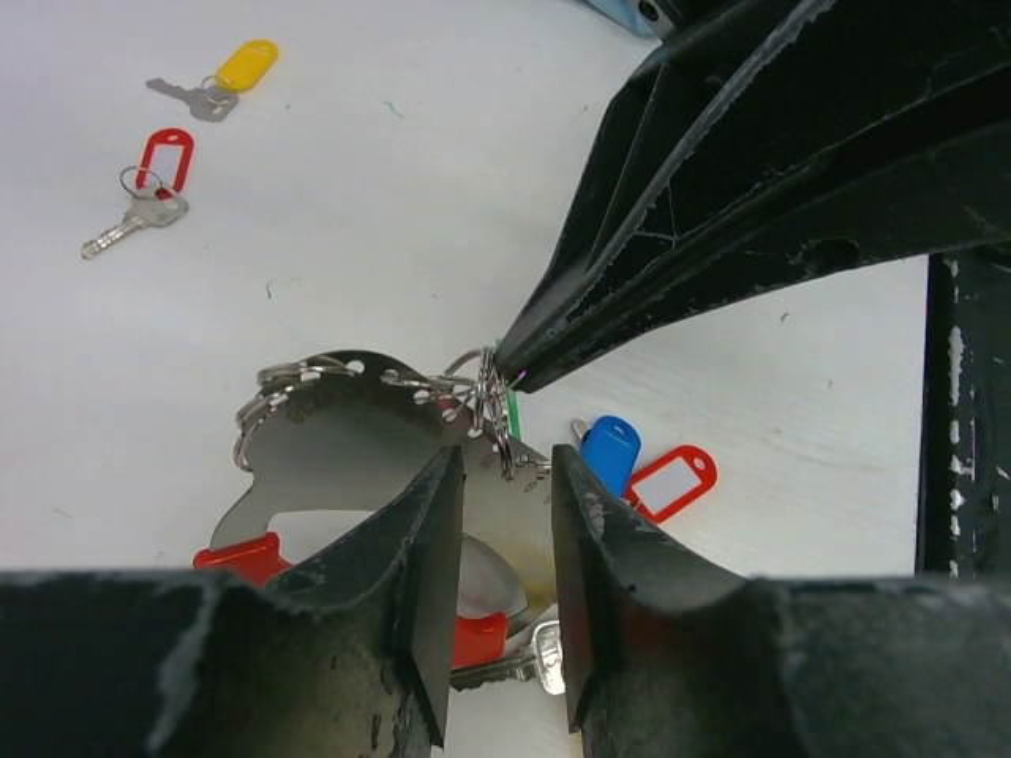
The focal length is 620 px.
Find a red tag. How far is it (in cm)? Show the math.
Pixel: (680, 477)
Edges: (657, 460), (687, 506)
Apparent size = √((687 − 657)² + (506 − 460)²) = 55 px
True size ≈ 2.2 cm
Distance from the camera = focal length × true size ÷ apparent size = 620 × 2.2 ÷ 55 = 24.8 cm
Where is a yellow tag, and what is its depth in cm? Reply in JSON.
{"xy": [250, 62], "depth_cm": 35.2}
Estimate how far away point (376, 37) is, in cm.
37.6
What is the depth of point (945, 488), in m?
0.267
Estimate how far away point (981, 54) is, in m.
0.073
